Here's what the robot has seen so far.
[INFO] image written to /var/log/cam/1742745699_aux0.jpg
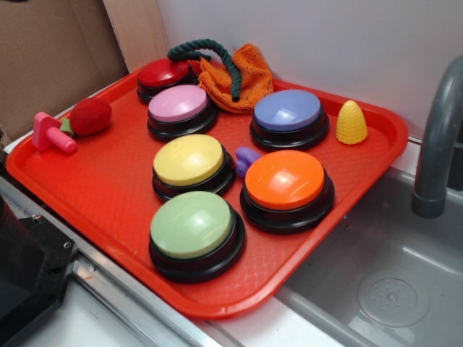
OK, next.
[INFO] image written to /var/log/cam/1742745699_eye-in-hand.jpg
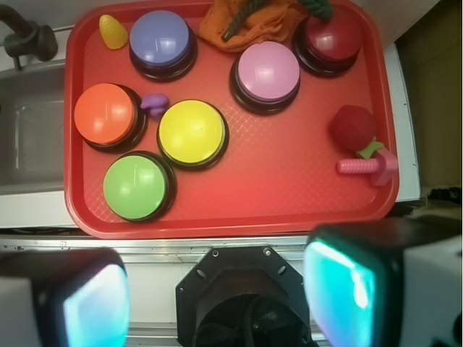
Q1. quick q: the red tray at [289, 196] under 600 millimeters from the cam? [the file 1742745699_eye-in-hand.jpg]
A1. Yep

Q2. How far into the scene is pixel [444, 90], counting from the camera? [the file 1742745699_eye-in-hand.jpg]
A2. The camera's distance to pixel [444, 90] comes out to 266 millimeters.

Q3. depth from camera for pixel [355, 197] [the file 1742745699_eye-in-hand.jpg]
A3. From where the picture was taken, pixel [355, 197] is about 303 millimeters away.

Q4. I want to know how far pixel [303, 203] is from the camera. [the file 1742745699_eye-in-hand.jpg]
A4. The depth of pixel [303, 203] is 306 millimeters.

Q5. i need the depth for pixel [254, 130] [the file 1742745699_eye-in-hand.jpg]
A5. Pixel [254, 130] is at a depth of 312 millimeters.

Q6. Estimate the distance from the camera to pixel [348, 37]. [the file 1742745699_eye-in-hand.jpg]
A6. The z-distance from the camera to pixel [348, 37] is 277 millimeters.

